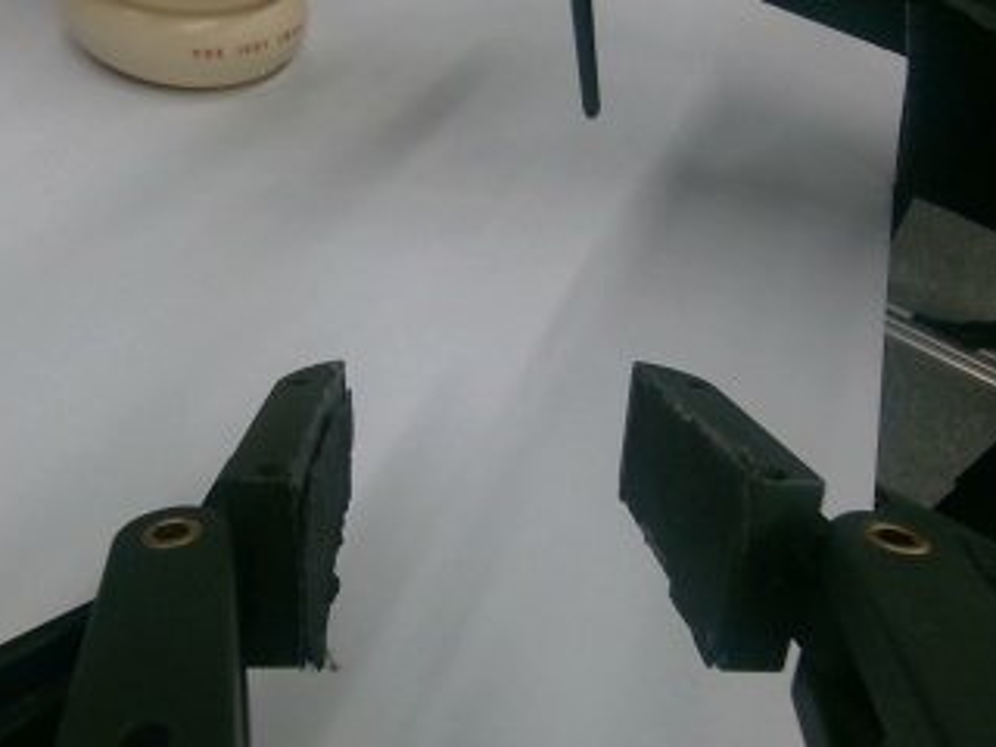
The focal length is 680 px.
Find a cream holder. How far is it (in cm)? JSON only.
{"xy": [191, 42], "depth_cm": 25.8}
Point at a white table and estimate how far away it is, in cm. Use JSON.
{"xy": [54, 281], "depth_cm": 21.4}
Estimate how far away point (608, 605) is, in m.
0.18
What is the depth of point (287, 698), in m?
0.16
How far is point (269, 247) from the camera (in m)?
0.24
